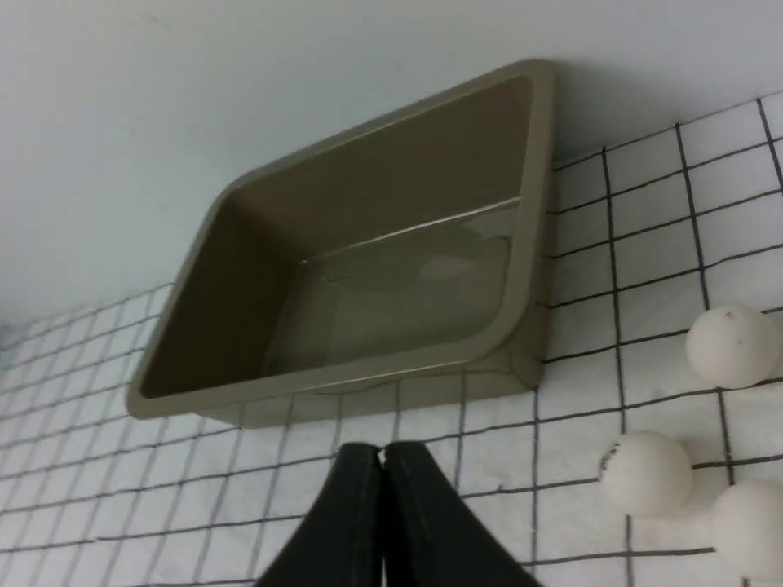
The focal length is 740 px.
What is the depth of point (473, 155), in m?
0.517
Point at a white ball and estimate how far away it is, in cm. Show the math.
Position in the image: (734, 341)
Endpoints: (733, 306), (733, 388)
Size in pixels = 388 - 306 = 82 px
Real size ≈ 3.8 cm
Distance = focal length * real size / size in pixels = 740 * 3.8 / 82 = 34.3 cm
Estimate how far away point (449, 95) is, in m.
0.496
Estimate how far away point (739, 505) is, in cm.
29.8
